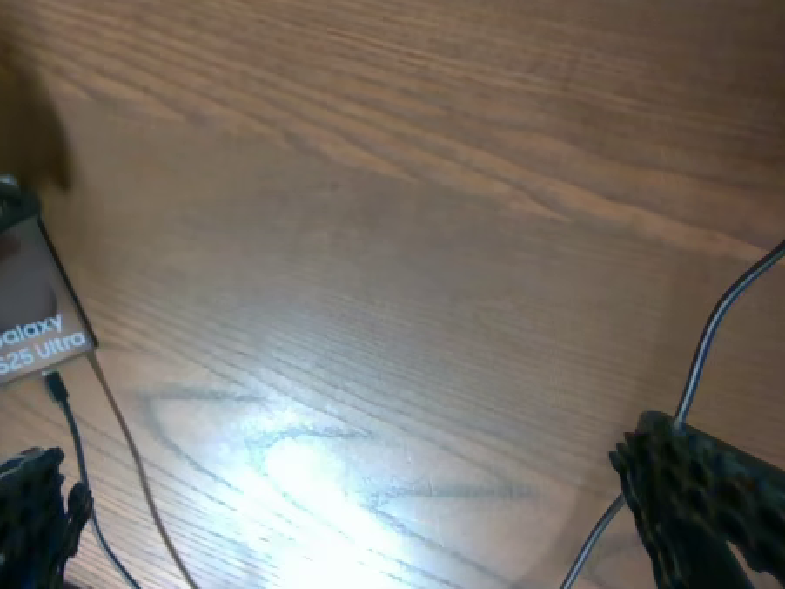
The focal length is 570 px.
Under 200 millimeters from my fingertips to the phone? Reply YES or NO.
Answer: NO
